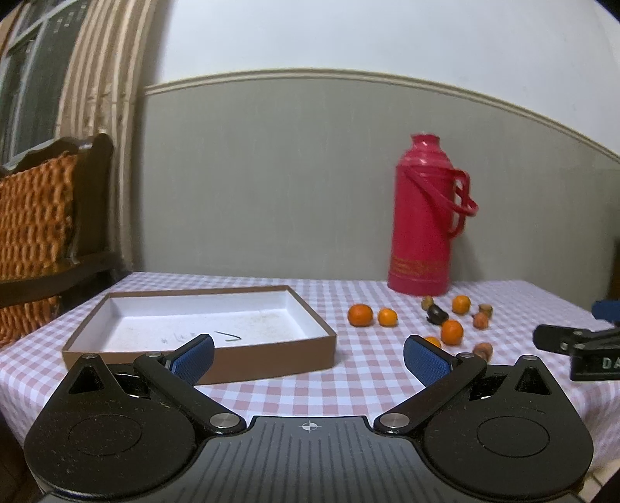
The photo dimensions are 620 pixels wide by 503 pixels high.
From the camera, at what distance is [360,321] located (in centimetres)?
45.3

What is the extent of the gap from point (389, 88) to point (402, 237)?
41.5cm

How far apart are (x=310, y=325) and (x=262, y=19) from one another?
2.827 feet

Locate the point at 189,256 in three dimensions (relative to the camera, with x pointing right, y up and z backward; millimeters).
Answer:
(-336, 30, -757)

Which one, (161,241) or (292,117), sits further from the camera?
(161,241)

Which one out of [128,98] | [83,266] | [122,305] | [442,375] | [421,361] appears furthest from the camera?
[128,98]

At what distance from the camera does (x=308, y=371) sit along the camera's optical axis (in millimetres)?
331

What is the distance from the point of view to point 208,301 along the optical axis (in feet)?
1.547

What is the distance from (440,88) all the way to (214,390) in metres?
0.873

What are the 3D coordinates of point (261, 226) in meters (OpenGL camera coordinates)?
(-0.127, 0.105, -0.739)

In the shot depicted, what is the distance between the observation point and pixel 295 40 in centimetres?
64.0

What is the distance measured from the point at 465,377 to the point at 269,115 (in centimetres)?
75.4

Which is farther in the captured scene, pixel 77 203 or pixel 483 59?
pixel 483 59

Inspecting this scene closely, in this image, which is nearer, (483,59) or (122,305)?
(122,305)

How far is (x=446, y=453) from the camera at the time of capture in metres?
0.046

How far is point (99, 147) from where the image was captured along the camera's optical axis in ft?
1.864

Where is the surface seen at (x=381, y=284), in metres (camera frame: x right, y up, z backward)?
(0.173, -0.042, -0.697)

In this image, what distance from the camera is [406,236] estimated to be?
0.612 metres

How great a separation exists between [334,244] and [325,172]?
0.616ft

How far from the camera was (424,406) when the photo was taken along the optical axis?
2.58 inches

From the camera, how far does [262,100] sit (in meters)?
0.667

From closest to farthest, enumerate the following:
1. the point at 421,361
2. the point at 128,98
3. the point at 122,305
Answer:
1. the point at 421,361
2. the point at 122,305
3. the point at 128,98

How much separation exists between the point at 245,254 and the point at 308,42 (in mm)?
636
